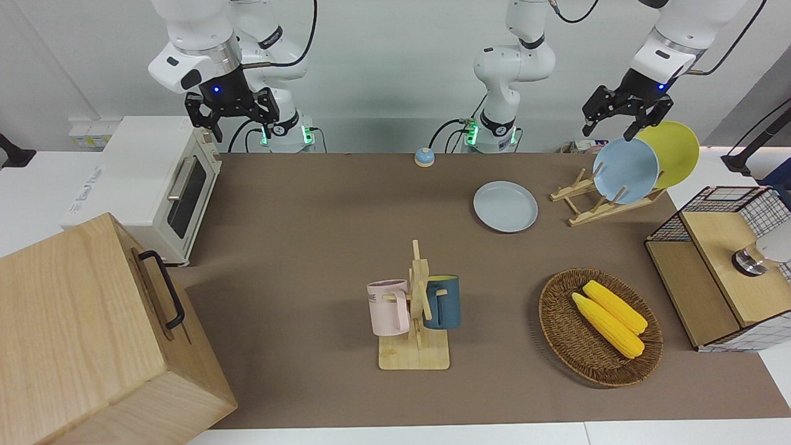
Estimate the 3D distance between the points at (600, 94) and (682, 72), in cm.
12.4
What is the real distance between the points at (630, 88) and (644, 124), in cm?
11.5
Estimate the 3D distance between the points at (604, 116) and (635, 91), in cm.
7.2
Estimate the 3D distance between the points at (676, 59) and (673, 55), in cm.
0.8
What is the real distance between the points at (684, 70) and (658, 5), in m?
0.111
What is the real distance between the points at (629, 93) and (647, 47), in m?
0.088
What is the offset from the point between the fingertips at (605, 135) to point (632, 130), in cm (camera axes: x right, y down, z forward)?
4.5, -0.6, -1.7
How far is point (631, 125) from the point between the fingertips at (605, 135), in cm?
4.9
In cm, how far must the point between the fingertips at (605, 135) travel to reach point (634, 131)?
5.2
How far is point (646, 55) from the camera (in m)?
0.603
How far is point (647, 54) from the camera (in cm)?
60.4
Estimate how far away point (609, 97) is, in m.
0.709
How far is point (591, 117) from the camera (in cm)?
73.8
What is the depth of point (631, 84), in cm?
67.3
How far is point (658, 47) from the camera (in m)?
0.606
